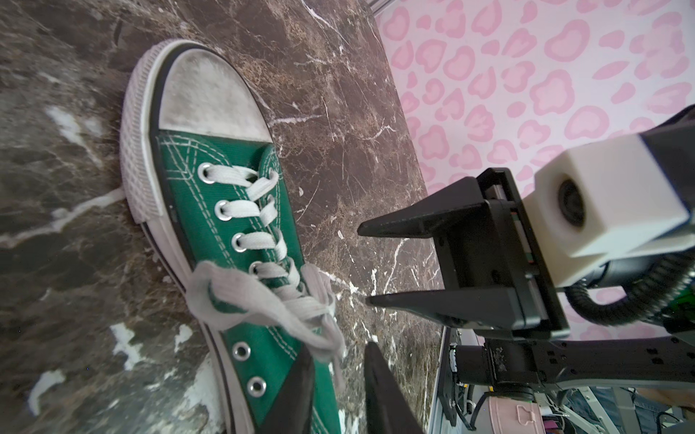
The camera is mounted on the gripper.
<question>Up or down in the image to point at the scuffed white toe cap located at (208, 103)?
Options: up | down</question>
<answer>up</answer>
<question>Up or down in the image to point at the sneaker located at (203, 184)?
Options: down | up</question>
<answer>up</answer>
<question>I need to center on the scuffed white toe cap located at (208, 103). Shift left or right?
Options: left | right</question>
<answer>left</answer>
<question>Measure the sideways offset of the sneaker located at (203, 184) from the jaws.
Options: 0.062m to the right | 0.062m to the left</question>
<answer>0.062m to the left</answer>
